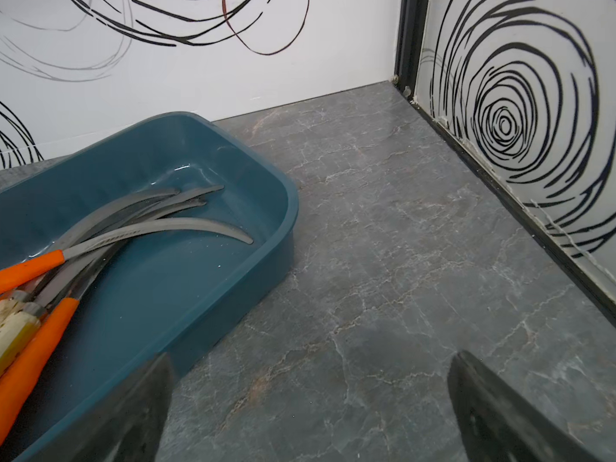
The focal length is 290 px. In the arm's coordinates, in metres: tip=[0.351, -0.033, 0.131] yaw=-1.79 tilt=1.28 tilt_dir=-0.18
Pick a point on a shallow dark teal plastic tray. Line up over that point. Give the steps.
Shallow dark teal plastic tray: pixel (179, 286)
Spot straight below the gripper: (335, 444)
Offset right in the picture ≈ -0.134 m
Offset up in the picture ≈ 0.104 m
Picture right, in the arm's axes = (cos(yaw), sin(yaw)) = (cos(-1.79), sin(-1.79)) = (-0.217, -0.976)
Picture up, in the arm's axes = (-sin(yaw), cos(yaw)) = (0.976, -0.217)
Move = offset right × picture right + offset up × picture up = -0.134 × (-0.217, -0.976) + 0.104 × (0.976, -0.217) = (0.131, 0.108) m
Target = tip + move = (0.351, -0.033) + (0.131, 0.108) = (0.482, 0.075) m
Length of the move = √(0.131² + 0.108²) = 0.170 m
Already lined up (within 0.02 m)? 0.170 ≥ 0.02, so no
